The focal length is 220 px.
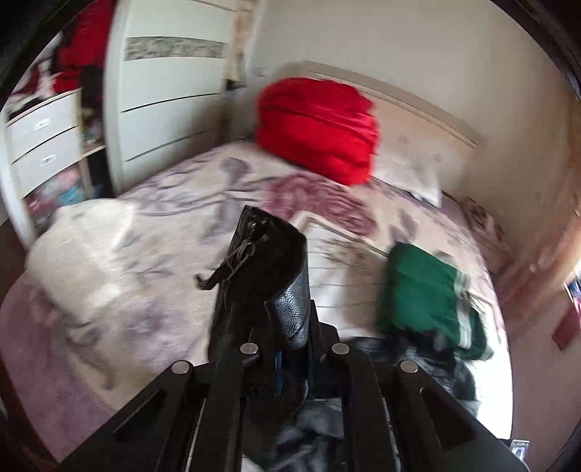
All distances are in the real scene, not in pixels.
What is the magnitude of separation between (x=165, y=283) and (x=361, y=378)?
1.516 ft

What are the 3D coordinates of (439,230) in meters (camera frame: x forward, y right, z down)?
(0.934, 0.745, -0.077)

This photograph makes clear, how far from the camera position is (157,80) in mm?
801

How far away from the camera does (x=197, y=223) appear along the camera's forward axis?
57.5 centimetres

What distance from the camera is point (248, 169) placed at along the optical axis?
872 millimetres

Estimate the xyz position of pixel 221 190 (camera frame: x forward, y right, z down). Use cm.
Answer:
(71.9, -24.1, -19.0)

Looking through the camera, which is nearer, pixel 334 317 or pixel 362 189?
pixel 334 317

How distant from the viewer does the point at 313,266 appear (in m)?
0.558

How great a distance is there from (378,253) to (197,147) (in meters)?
1.500

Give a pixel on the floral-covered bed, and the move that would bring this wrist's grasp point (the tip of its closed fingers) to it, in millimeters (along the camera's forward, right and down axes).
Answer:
(153, 225), offset (393, -381, -90)

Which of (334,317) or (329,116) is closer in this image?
(334,317)

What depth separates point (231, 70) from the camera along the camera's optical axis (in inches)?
49.91

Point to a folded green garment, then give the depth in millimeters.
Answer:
(421, 291), 475 millimeters

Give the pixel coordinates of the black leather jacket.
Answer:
(261, 269)

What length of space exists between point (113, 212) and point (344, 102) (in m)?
1.040

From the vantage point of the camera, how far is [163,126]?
1.058 meters

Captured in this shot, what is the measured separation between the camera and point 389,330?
43.6 cm

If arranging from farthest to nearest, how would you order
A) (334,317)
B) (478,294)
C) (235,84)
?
(235,84) > (478,294) > (334,317)

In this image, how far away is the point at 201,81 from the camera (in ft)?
3.626

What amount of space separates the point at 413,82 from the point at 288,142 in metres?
1.101
